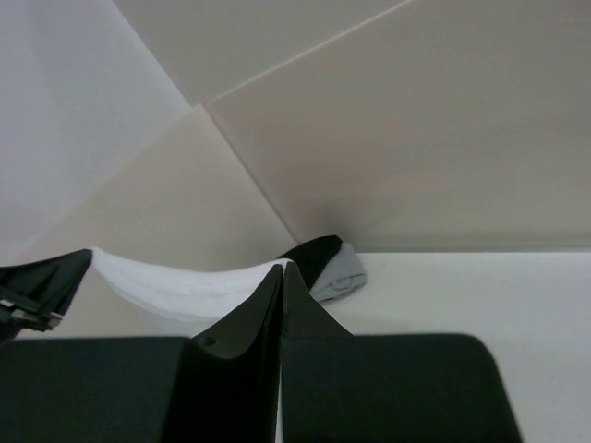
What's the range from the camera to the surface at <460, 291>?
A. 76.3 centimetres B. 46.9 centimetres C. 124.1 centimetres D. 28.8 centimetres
A
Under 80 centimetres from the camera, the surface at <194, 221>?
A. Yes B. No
B
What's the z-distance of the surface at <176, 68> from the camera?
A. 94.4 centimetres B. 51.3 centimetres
A
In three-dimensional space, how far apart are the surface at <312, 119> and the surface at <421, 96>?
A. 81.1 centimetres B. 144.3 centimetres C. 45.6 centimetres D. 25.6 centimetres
D
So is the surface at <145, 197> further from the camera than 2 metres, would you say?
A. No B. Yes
A
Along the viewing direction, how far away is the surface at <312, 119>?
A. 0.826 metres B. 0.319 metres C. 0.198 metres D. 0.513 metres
A
